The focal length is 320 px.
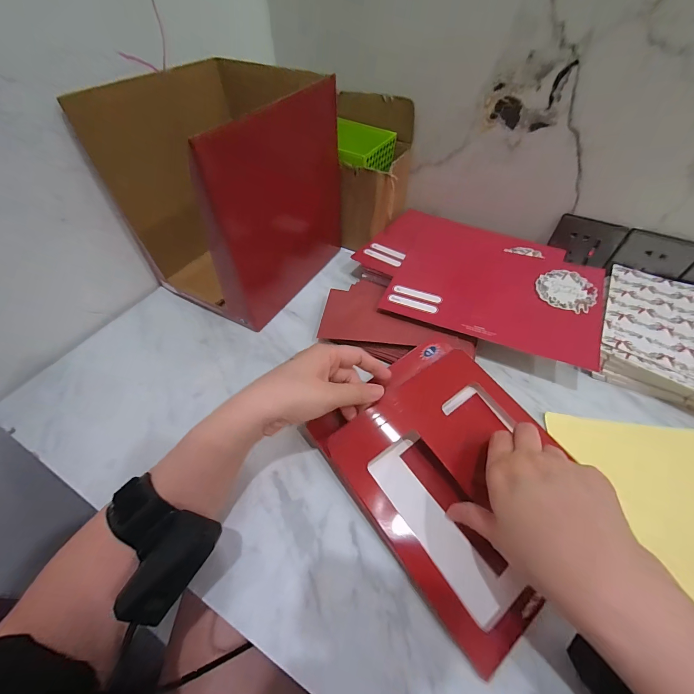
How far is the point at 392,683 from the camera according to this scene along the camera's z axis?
23.2 cm

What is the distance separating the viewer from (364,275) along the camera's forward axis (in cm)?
49.3

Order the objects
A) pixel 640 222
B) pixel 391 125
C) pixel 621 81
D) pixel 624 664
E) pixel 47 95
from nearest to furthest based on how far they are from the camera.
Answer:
1. pixel 624 664
2. pixel 47 95
3. pixel 621 81
4. pixel 640 222
5. pixel 391 125

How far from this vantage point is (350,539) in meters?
0.289

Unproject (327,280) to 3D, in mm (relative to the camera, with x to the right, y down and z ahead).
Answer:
(-31, -105, 509)

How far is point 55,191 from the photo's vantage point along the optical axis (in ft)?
1.200

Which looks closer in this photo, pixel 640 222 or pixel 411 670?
pixel 411 670

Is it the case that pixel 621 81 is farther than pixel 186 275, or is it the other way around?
pixel 186 275

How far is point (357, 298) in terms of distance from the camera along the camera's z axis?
17.88 inches

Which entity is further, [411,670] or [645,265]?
[645,265]

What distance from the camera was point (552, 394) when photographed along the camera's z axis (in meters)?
0.384

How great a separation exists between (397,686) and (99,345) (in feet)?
1.599

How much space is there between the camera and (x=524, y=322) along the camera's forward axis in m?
0.393

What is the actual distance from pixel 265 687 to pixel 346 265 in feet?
1.903

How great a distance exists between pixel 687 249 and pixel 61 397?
81.0cm

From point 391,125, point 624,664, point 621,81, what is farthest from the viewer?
point 391,125

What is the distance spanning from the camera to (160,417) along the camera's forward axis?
1.183 ft

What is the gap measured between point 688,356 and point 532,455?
0.949ft

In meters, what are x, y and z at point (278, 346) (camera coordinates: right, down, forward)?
(-0.093, -0.001, 0.434)

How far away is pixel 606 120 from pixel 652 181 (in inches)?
3.78

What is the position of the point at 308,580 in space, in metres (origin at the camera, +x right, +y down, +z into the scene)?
(-0.032, 0.197, 0.270)

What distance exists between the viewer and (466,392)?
0.341m

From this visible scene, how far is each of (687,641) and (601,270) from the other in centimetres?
40.8
